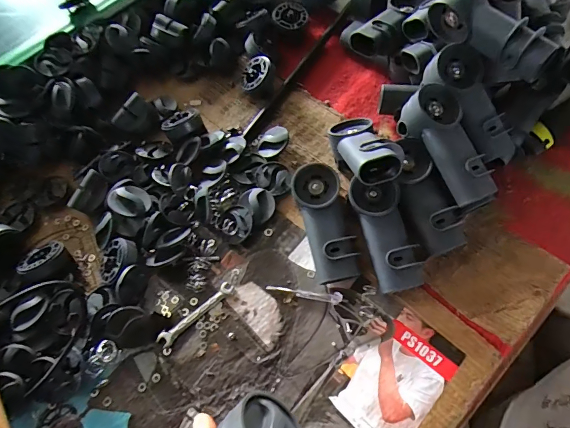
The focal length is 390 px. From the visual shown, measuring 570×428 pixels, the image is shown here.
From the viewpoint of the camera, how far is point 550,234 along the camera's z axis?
523mm

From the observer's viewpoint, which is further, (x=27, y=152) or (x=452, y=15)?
(x=27, y=152)

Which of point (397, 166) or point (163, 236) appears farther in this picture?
point (163, 236)

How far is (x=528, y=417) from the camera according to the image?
769 mm

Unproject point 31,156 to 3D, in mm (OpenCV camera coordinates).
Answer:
(-427, -97, 651)

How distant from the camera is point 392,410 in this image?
45.2cm

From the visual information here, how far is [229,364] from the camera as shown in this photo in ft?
1.636

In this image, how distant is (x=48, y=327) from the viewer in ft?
1.717

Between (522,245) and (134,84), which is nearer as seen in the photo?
(522,245)

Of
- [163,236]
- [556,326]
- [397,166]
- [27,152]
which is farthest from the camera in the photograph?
[556,326]

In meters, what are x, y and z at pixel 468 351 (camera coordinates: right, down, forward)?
(0.222, 0.167, 0.469)

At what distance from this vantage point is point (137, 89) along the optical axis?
679mm

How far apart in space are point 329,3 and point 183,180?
0.455 m

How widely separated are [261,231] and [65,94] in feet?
1.298

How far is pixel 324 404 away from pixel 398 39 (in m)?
0.541

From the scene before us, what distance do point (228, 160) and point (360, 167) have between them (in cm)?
22.7

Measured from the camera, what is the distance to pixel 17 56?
66.3 centimetres

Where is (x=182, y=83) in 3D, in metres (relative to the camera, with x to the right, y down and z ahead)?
(-0.188, -0.238, 0.706)

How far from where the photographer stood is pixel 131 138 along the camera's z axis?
0.626 m

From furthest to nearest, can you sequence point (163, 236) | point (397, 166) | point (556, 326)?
point (556, 326) > point (163, 236) > point (397, 166)

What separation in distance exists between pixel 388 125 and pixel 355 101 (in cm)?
7.5

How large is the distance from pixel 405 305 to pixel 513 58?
1.095 ft

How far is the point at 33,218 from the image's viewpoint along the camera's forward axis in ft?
2.039
